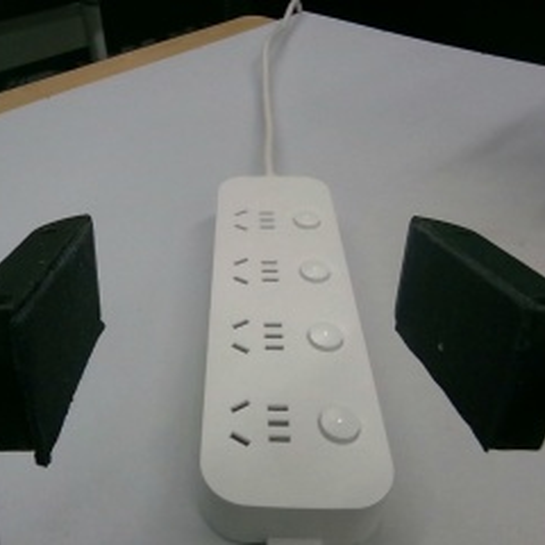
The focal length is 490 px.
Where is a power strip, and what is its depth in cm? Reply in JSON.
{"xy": [294, 455], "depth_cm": 17.6}
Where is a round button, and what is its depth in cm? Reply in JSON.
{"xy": [341, 425], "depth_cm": 18.2}
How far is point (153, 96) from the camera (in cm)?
49.3
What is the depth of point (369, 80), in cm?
50.9
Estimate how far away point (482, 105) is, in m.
0.46
